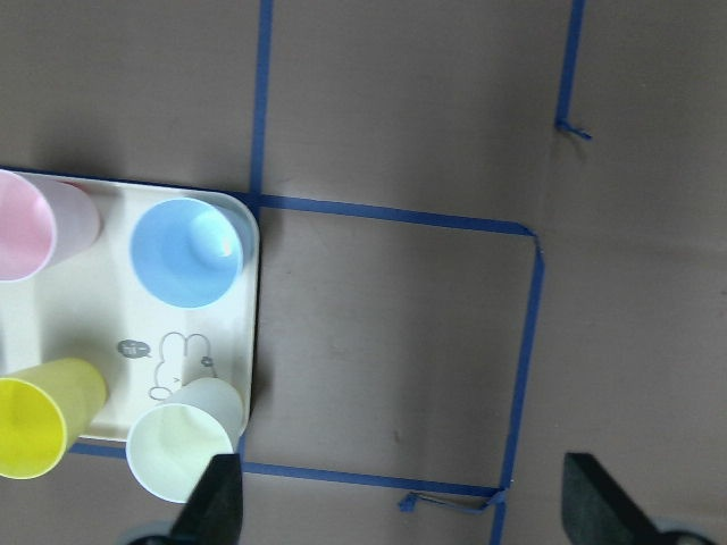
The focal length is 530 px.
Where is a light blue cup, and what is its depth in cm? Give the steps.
Position in the image: (185, 239)
Edges: (173, 198), (200, 306)
Size in pixels = sqrt((200 - 173)**2 + (306 - 198)**2) = 111 px
Physical size ~ 8.5 cm
Depth = focal length * physical size / size in pixels = 530 * 8.5 / 111 = 40.6 cm
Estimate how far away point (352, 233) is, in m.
0.437
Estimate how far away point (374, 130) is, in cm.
42.2
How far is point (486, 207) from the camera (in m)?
0.433
